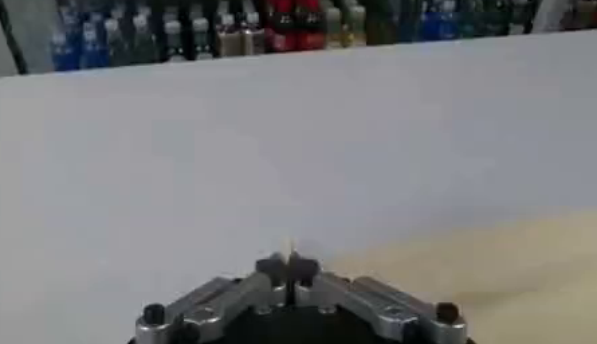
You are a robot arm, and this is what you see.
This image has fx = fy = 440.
depth of pixel (x=232, y=16)
Answer in cm. Tell me briefly. Answer: Looks like 118.3 centimetres.
i need the depth for pixel (x=242, y=172)
Answer in cm. Tell me briefly. Answer: I'd say 29.1 centimetres.
From where this photo was taken, how far away is pixel (x=564, y=168) in cm? Tell me briefly. Answer: Looks like 30.4 centimetres.
How far is pixel (x=106, y=272) to pixel (x=50, y=277) in cm? Tell me briefly. Answer: Best guess: 2.9 centimetres.
Distance from pixel (x=564, y=168) to pixel (x=232, y=16) in cm? Tell me briefly. Answer: About 103.6 centimetres apart.
How distant is pixel (x=349, y=250) from pixel (x=81, y=230) in cm? Tell me briefly. Answer: Straight line: 15.2 centimetres.
Give the depth of pixel (x=106, y=272) relative to the camera. Answer in cm. Tell me briefly. Answer: It's about 22.3 centimetres away.
Determine whether pixel (x=81, y=230) is located at a distance greater than 10 centimetres from the camera. Answer: Yep.
